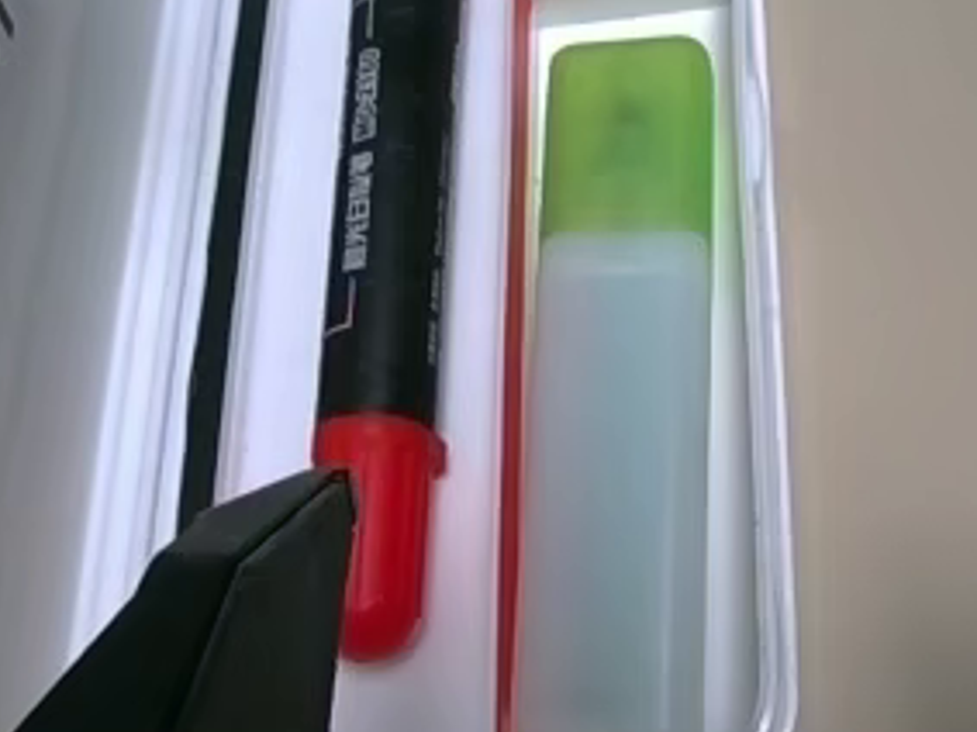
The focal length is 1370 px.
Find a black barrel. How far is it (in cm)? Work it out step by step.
Location: (381, 281)
Endpoints: (340, 163), (447, 170)
Span in the image = sqrt((447 - 340)^2 + (170 - 163)^2) = 107 px
Real span ≈ 1.7 cm
Depth = focal length * real span / span in the image = 1370 * 1.7 / 107 = 21.8 cm
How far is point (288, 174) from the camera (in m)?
0.23
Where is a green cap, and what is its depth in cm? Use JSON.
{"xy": [630, 143], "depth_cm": 21.5}
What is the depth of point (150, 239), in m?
0.20
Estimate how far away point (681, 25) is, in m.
0.23
